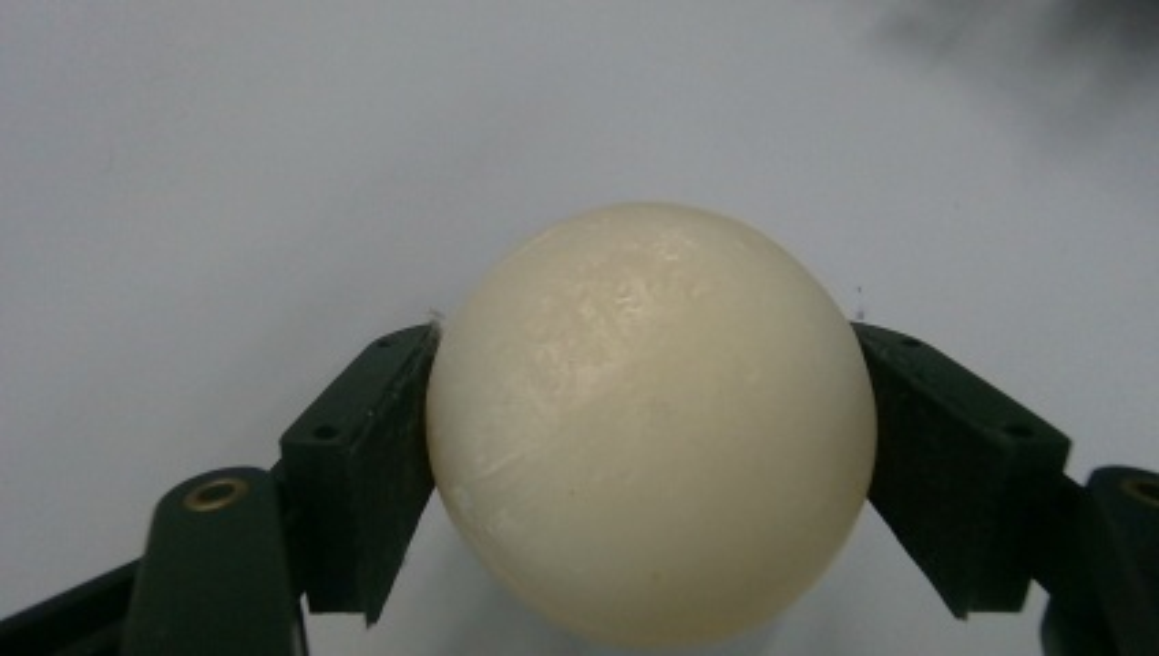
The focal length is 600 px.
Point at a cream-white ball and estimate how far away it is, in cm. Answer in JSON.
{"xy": [649, 403], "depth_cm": 7.2}
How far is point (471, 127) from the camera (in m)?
0.186
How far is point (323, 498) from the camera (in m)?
0.067
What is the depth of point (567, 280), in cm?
8.0
